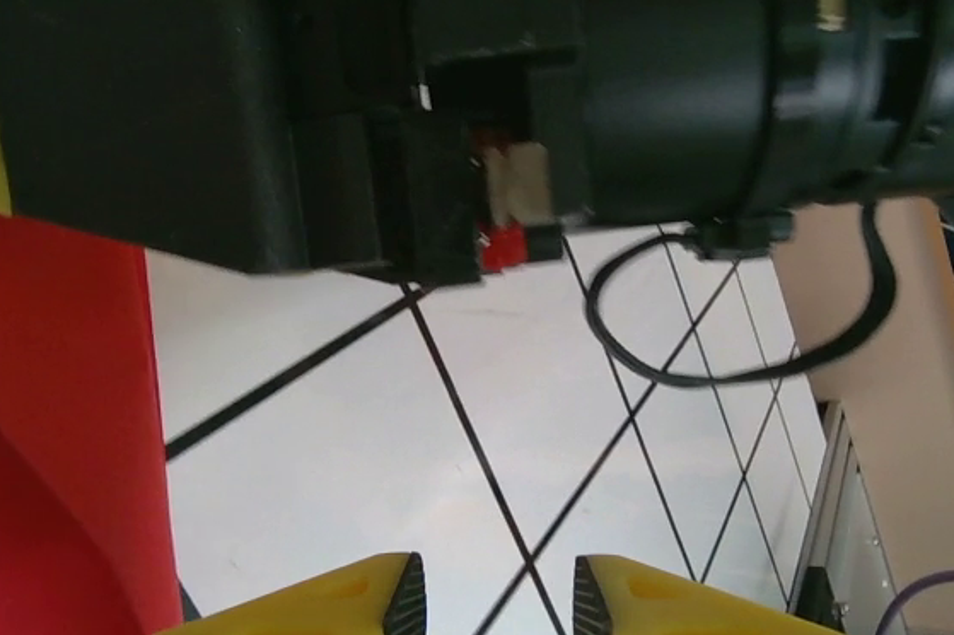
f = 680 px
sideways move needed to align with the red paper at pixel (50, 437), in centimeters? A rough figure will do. 8 centimeters to the left
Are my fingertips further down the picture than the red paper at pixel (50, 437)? yes
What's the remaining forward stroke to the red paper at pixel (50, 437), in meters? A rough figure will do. 0.04 meters
